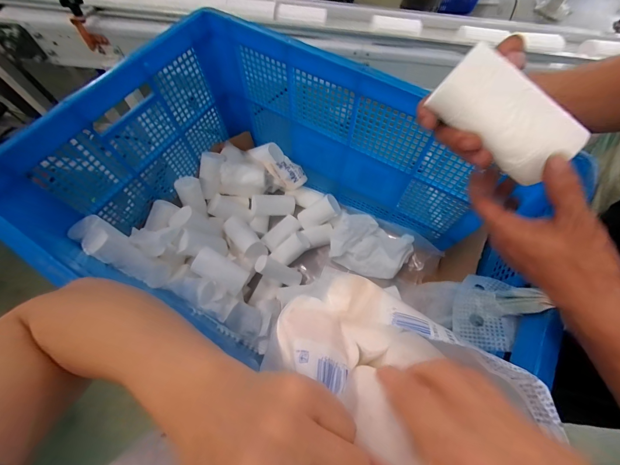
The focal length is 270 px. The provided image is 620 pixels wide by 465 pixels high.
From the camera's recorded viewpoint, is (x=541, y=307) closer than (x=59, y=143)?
Yes

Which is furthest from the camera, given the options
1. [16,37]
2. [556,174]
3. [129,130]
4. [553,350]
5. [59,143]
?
[16,37]

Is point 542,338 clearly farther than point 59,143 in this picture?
No

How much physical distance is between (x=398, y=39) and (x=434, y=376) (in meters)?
0.896

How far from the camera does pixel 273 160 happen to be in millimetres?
805

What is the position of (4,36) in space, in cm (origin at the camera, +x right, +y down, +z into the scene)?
(-70.9, -45.6, 62.8)

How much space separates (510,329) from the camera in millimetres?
367

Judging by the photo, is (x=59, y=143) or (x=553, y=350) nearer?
(x=553, y=350)

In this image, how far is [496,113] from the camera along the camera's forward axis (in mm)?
237

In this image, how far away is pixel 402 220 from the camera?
77.8 cm

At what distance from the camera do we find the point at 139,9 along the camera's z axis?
2.327 feet

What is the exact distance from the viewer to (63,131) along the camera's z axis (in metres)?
0.436

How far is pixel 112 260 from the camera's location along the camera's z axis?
0.521 m

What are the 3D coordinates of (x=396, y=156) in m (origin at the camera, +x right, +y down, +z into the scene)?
(0.192, -0.168, 0.602)

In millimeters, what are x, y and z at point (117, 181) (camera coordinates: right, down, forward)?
(-412, -108, 578)

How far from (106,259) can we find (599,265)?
2.234ft

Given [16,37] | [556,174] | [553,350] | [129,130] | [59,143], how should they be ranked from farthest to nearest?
[16,37], [129,130], [59,143], [553,350], [556,174]

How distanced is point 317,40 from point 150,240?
2.186 ft

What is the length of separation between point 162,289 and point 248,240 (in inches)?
9.68

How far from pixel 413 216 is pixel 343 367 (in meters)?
0.639

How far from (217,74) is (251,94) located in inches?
3.51

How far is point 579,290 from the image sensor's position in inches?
8.64

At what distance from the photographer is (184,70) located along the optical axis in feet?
1.920
